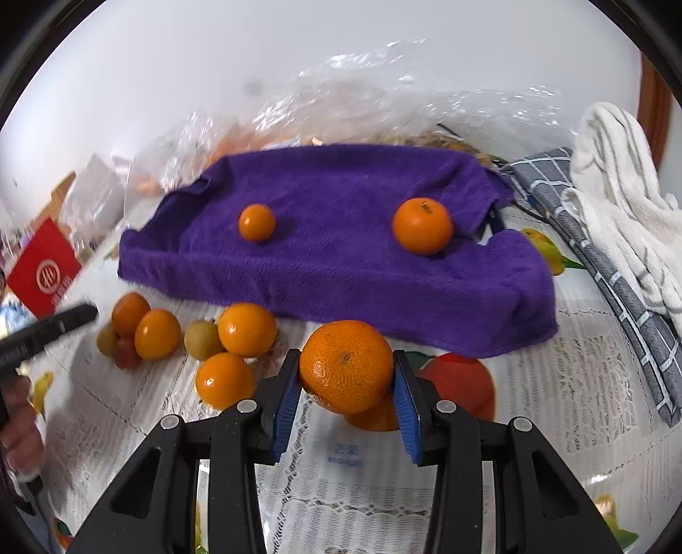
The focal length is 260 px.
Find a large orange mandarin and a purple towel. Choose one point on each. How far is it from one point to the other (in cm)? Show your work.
Large orange mandarin: pixel (346, 358), depth ~ 9.8 cm
Purple towel: pixel (455, 293), depth ~ 12.4 cm
Gap across the image ~ 6.0 cm
Depth gap = 12.4 - 9.8 = 2.6 cm
Distance = sqrt(gap across the image**2 + depth gap**2) = sqrt(6.0**2 + 2.6**2) = 6.5 cm
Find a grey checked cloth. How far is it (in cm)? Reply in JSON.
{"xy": [538, 177], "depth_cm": 20.6}
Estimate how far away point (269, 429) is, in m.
0.07
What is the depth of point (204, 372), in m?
0.12
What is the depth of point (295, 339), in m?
0.16
